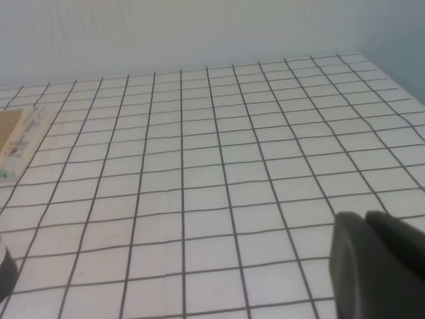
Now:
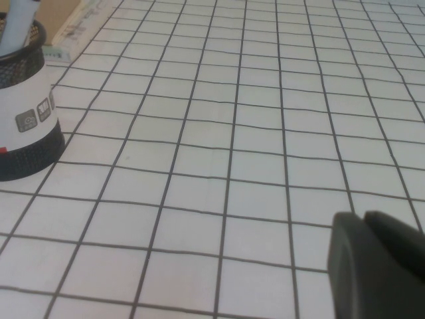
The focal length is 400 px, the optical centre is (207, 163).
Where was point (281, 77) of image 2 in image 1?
[222, 152]
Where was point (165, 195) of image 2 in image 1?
[122, 306]
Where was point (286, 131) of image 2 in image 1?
[233, 208]
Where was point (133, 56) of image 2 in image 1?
[78, 159]
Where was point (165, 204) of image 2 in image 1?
[124, 316]
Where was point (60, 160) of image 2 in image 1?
[14, 291]
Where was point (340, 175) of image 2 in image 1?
[288, 244]
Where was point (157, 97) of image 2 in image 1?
[105, 198]
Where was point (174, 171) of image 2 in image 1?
[130, 276]
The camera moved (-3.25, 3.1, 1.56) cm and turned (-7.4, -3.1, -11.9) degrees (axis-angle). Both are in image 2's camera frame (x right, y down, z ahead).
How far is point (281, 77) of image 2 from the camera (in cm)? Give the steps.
In image 1: (222, 152)
Lens distortion: small
Without the rotation = (222, 152) rotated by (7.4, 3.1, 11.9) degrees = (251, 106)
Disparity in x = 251 - 281 = -30 px
Pixels from centre = 251 - 207 = 44 px
Depth = (focal length × move right - pixels from centre × move ahead) / disparity = (400 × (-3.25) - 44 × 1.56) / (-30) = (-1300 - 68.64) / (-30) = -1368.64 / (-30) = 45.6 cm
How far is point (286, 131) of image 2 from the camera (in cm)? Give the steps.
In image 1: (233, 208)
Lens distortion: small
Without the rotation = (233, 208) rotated by (7.4, 3.1, 11.9) degrees = (250, 163)
Disparity in x = 250 - 286 = -36 px
Pixels from centre = 250 - 207 = 43 px
Depth = (focal length × move right - pixels from centre × move ahead) / disparity = (400 × (-3.25) - 43 × 1.56) / (-36) = (-1300 - 67.08) / (-36) = -1367.08 / (-36) = 38.0 cm
